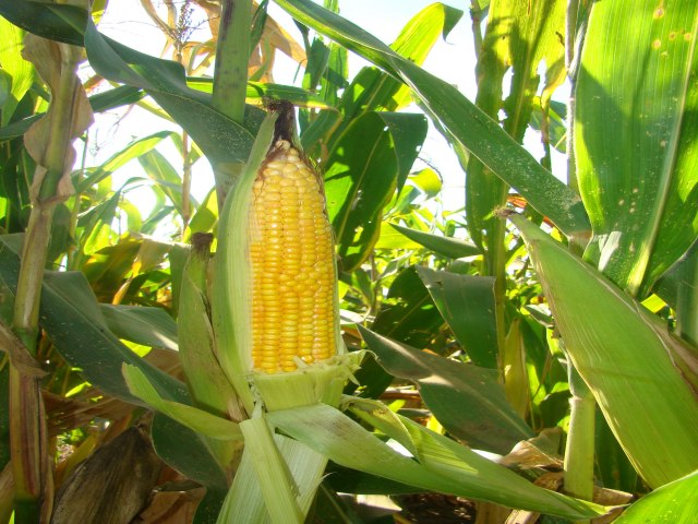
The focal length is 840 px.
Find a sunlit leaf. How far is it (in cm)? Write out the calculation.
Location: (455, 393)
Edge pixels: (359, 328), (525, 439)
Size in the image = sqrt((525 - 359)^2 + (439 - 328)^2) = 200 px
Actual size: about 15.8 cm
Distance from the camera = focal length * actual size / size in the image = 840 * 15.8 / 200 = 66.4 cm
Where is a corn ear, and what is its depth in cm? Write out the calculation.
Location: (277, 320)
Edge pixels: (277, 107), (277, 520)
Size in the image = 520 - 107 = 413 px
Actual size: about 24.5 cm
Distance from the camera = focal length * actual size / size in the image = 840 * 24.5 / 413 = 49.8 cm
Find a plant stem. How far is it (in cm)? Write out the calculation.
Location: (28, 302)
Edge pixels: (22, 522), (61, 44)
Size in the image = sqrt((61 - 22)^2 + (522 - 44)^2) = 480 px
Actual size: about 34.8 cm
Distance from the camera = focal length * actual size / size in the image = 840 * 34.8 / 480 = 60.9 cm
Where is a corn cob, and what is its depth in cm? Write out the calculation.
Location: (290, 265)
Edge pixels: (284, 139), (292, 370)
Size in the image = sqrt((292 - 284)^2 + (370 - 139)^2) = 231 px
Actual size: about 13.9 cm
Distance from the camera = focal length * actual size / size in the image = 840 * 13.9 / 231 = 50.5 cm
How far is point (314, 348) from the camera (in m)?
0.50
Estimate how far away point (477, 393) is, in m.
0.67
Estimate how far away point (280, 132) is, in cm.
51.3
